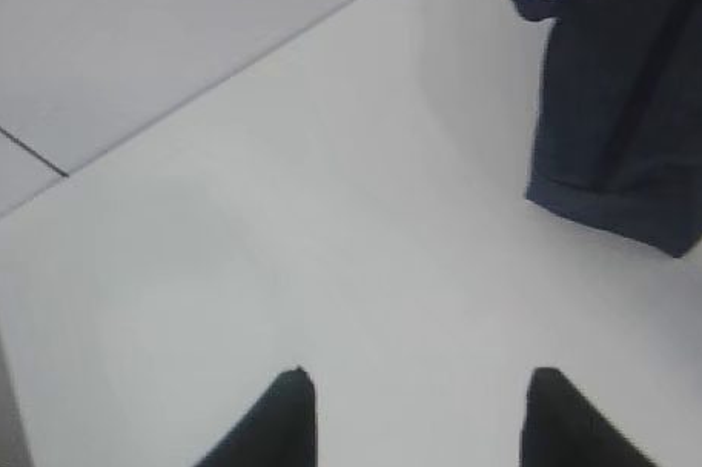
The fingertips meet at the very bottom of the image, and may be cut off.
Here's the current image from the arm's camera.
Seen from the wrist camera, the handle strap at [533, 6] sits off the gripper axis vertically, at 1.4 inches up.
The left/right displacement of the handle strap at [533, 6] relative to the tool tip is 2.8 inches right.
